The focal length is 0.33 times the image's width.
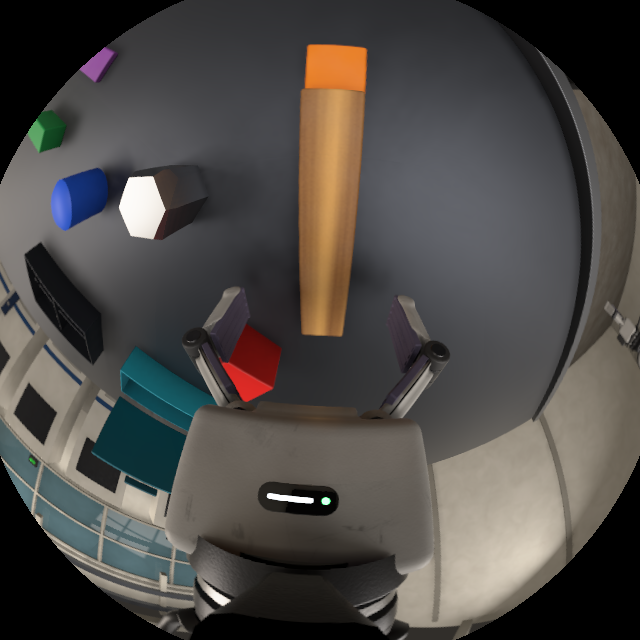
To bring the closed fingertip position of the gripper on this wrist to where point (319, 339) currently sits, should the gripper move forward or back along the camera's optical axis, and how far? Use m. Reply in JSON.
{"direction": "forward", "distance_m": 0.067}

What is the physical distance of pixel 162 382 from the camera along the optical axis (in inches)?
9.66

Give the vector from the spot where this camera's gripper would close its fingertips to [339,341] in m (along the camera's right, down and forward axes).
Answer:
(0.020, 0.031, 0.067)

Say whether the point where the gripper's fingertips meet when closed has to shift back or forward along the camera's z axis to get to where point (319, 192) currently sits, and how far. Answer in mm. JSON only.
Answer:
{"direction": "back", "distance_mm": 32}

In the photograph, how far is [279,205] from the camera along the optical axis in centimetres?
12.4

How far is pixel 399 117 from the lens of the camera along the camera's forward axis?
3.11 inches

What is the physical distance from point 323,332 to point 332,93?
0.17m

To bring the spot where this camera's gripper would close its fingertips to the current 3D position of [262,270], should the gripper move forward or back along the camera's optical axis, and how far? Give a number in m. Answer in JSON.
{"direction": "forward", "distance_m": 0.020}

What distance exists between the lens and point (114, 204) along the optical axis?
4.15 inches

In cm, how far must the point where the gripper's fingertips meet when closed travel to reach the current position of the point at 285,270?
4.3

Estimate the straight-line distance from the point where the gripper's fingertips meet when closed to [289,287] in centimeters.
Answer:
4.1

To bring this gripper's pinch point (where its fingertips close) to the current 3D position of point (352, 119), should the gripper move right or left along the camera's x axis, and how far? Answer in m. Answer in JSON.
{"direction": "right", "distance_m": 0.019}

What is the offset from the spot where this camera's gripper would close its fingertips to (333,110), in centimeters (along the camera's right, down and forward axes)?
(0.8, -10.1, -6.5)

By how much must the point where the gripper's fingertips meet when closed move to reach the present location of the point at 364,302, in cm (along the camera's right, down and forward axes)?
(3.8, -0.5, 3.6)

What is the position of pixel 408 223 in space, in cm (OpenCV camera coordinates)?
(6.2, -6.7, 12.7)

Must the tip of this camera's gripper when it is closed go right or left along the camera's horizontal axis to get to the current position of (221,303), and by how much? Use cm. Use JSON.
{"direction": "left", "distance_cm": 5.7}

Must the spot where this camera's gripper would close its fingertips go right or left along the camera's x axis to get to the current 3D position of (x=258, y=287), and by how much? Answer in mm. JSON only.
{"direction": "left", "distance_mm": 50}

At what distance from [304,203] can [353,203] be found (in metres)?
0.03

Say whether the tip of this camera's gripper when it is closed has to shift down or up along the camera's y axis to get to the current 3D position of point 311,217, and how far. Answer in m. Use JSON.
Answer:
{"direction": "up", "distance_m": 0.051}

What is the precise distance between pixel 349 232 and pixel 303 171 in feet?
0.15
